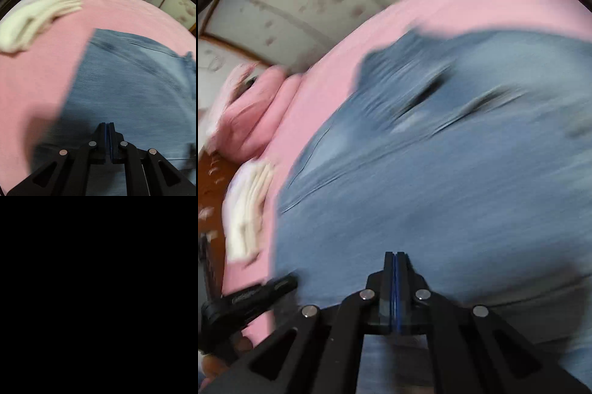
Please report the distance between the lens and the spot at (67, 118). Answer in a sentence.
As far as I can tell, the spot at (67, 118) is 125 mm from the camera.
How far back from the lens is the spot at (137, 162)? Answer in a sentence.
The spot at (137, 162) has a depth from the camera of 49 mm.
What's the distance between the spot at (146, 110) and the spot at (112, 130)? Answer in a sentence.
The distance of the spot at (146, 110) from the spot at (112, 130) is about 65 mm.
